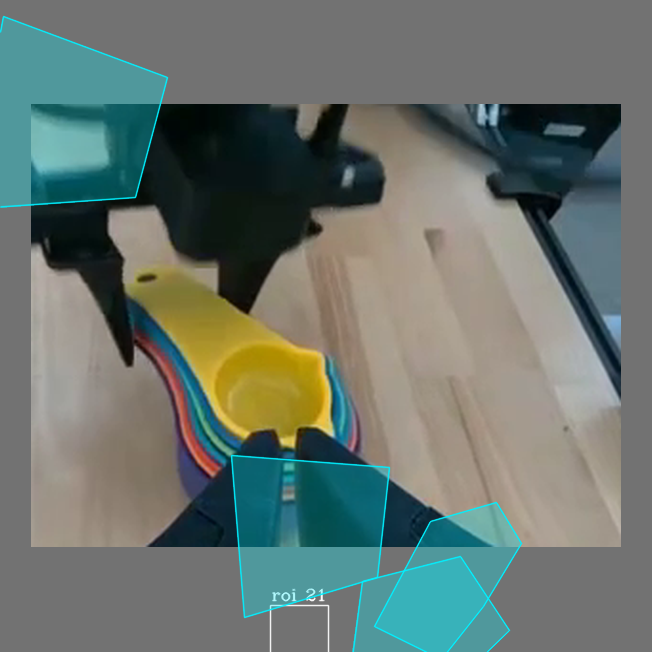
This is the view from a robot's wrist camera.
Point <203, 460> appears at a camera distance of 9.8 in.
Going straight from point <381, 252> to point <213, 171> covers 10.3 in.
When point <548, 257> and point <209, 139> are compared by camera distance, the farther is point <548, 257>.
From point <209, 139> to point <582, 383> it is 11.9 in.
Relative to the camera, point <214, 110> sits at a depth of 8.7 in.
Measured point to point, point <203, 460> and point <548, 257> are 13.4 in apart.
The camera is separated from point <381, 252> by 17.8 in.
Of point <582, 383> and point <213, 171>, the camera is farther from point <582, 383>.
